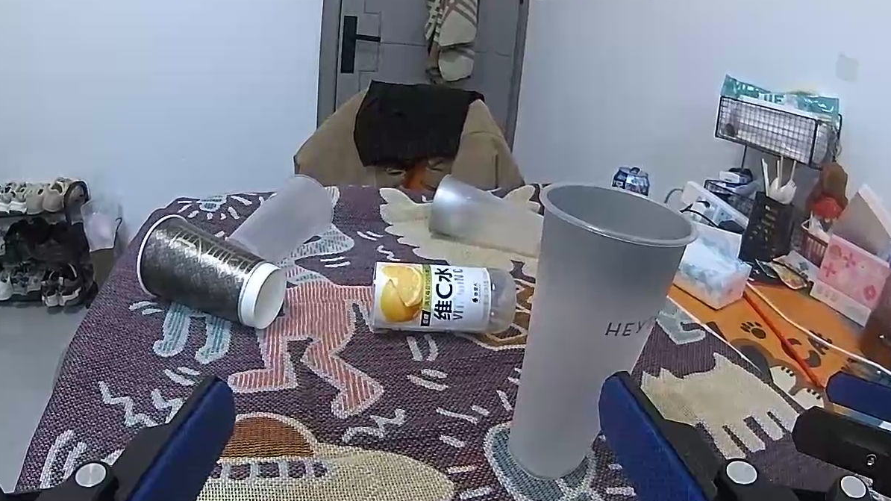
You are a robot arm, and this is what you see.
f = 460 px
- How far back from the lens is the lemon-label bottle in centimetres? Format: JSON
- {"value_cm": 40.3}
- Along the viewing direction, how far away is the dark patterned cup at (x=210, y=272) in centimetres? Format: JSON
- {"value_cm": 38.9}
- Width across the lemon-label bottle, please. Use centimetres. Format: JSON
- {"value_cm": 6.2}
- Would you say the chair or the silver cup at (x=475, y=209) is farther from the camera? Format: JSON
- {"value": "chair"}
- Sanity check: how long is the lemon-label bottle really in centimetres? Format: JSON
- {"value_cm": 13.2}
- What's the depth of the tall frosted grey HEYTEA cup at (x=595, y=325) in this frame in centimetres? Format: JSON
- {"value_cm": 21.4}
